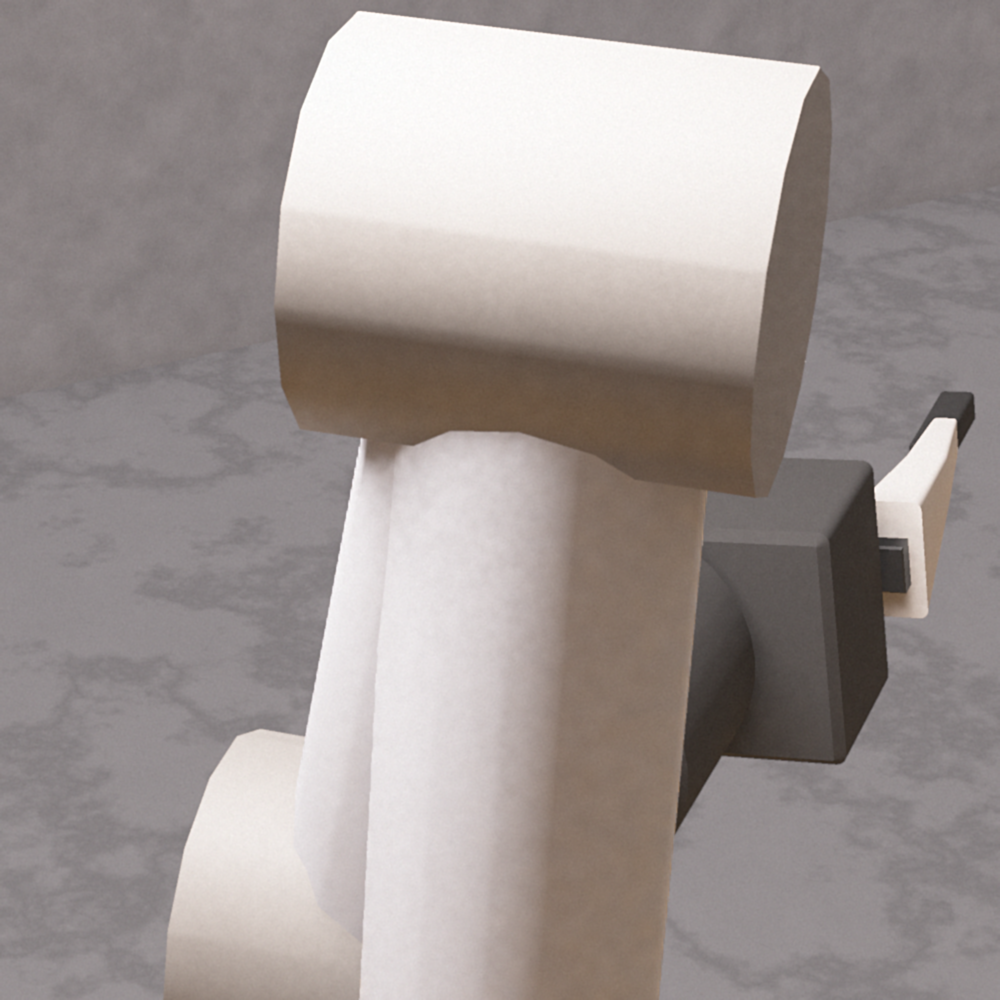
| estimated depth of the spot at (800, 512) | 65.9 centimetres |
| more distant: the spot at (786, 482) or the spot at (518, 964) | The spot at (786, 482) |
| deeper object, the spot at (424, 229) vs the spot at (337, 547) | The spot at (337, 547) |
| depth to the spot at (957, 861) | 258.8 centimetres |
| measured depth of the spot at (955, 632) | 295.5 centimetres |
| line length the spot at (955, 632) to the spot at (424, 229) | 256.3 centimetres |
